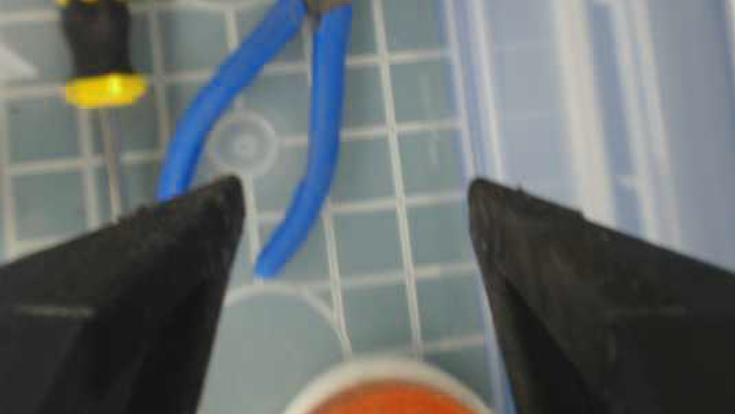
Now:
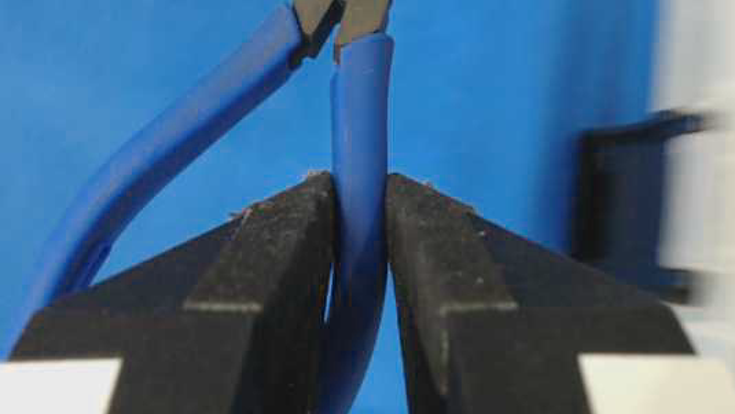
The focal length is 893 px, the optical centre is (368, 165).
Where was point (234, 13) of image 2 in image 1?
out of view
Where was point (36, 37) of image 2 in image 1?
out of view
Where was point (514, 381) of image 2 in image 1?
on the gripper
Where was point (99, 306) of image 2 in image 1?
on the gripper
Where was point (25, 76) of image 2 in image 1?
out of view
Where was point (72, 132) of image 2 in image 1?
out of view
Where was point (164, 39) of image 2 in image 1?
out of view
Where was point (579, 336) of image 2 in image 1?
on the gripper
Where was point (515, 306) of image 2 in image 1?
on the gripper
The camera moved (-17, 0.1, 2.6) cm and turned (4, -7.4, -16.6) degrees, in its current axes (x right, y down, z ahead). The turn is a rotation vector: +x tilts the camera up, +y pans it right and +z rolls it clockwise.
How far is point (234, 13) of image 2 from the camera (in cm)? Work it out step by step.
Same point in image 1: out of view, so can't triangulate
Depth ≈ 29.0 cm
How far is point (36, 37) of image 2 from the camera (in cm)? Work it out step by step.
Same point in image 1: out of view, so can't triangulate
Depth ≈ 29.2 cm
